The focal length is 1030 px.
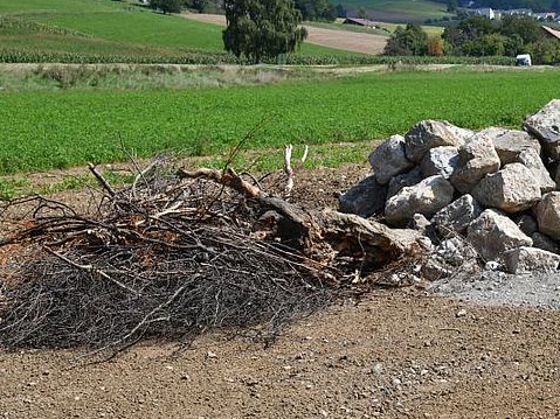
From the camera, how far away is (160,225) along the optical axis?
1008 cm

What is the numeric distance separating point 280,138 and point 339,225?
612 inches

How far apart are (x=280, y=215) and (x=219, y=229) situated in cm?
65

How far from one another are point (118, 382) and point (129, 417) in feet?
2.61

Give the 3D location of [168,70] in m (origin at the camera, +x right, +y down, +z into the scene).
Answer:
(-6.37, -8.00, 60.61)

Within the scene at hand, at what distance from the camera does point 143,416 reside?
7.47 metres

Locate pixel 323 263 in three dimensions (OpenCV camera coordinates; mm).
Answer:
(424, 528, 10137)

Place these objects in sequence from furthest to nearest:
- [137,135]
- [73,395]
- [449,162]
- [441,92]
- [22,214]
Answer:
[441,92]
[137,135]
[22,214]
[449,162]
[73,395]

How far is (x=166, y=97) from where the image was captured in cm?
4463

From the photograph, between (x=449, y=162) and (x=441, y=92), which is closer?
(x=449, y=162)

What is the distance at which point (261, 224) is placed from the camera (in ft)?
34.2

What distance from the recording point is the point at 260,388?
7872 millimetres

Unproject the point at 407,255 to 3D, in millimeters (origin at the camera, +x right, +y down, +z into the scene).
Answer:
(1311, 468, 10590)

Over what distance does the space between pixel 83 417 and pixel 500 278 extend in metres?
4.49

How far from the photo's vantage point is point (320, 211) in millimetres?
10973

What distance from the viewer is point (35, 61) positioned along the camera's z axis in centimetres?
7131

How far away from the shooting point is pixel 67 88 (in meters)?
51.6

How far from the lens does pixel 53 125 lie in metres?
30.2

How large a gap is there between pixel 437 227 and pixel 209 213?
2.51 meters

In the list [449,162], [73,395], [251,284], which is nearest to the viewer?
[73,395]

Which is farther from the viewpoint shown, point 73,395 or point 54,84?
point 54,84

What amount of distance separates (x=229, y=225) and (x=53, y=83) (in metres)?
44.2

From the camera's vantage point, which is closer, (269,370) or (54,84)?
(269,370)
